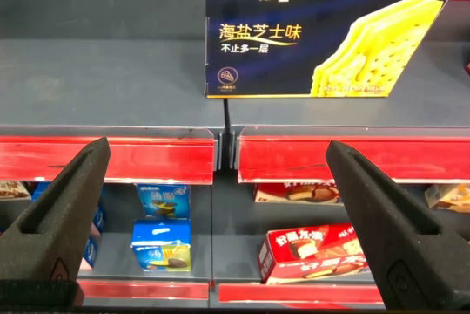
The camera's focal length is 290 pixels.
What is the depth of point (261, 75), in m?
0.230
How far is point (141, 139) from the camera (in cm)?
22.9
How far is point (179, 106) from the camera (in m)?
0.246
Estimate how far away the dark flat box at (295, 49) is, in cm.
21.4
